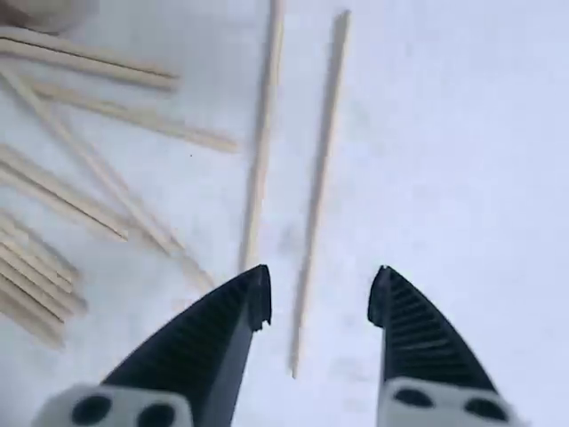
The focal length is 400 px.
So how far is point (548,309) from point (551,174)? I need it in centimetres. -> Looks like 8.5 cm.
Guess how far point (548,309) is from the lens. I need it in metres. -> Looks like 0.255 m.
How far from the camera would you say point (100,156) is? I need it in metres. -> Around 0.194 m.
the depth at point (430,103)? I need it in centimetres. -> Its depth is about 22.0 cm.
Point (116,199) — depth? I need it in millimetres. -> I'd estimate 199 mm.
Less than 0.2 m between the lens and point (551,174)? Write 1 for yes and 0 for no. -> 0
